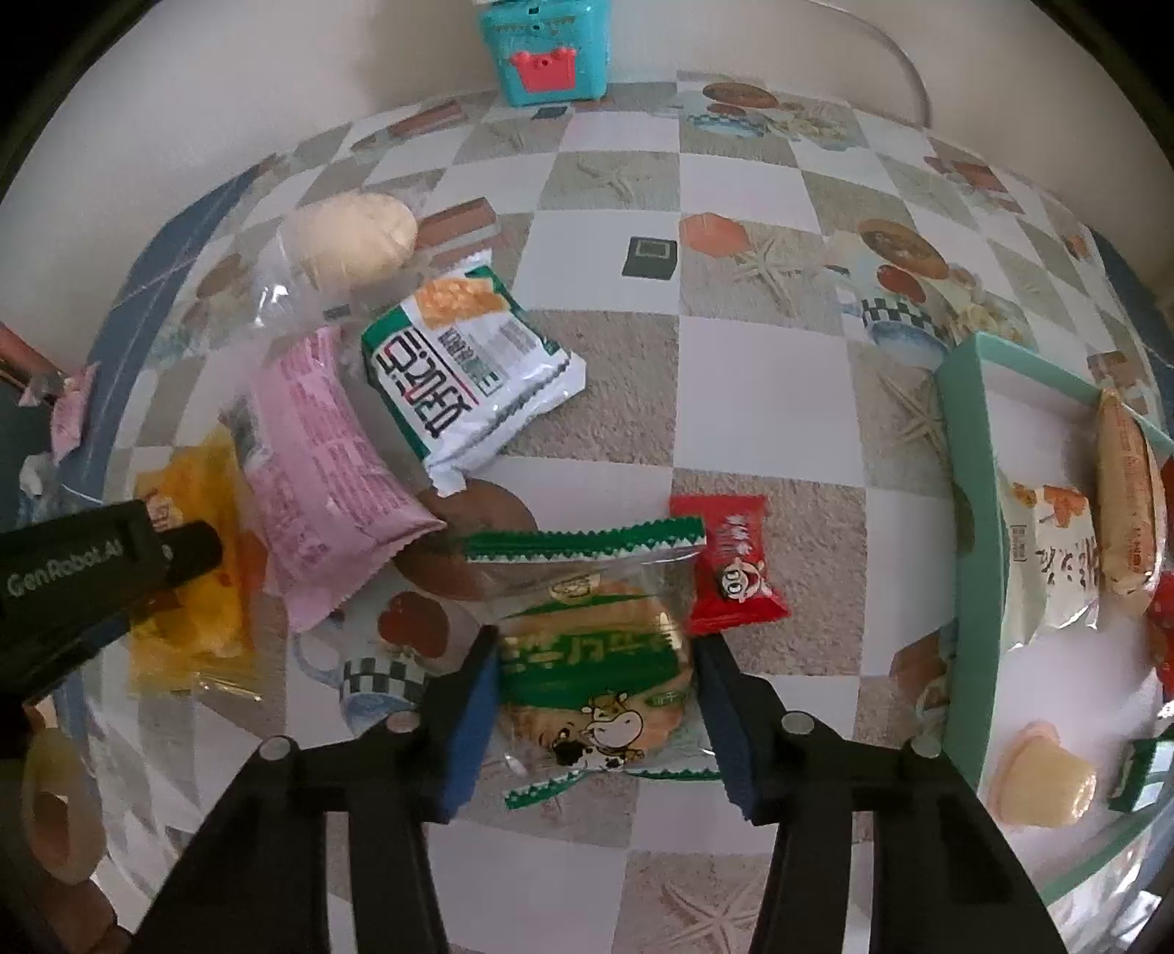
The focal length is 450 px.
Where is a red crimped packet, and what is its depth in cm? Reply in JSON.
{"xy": [735, 594], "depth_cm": 11.1}
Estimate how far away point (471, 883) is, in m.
0.108
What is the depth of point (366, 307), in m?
0.166
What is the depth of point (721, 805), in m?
0.110
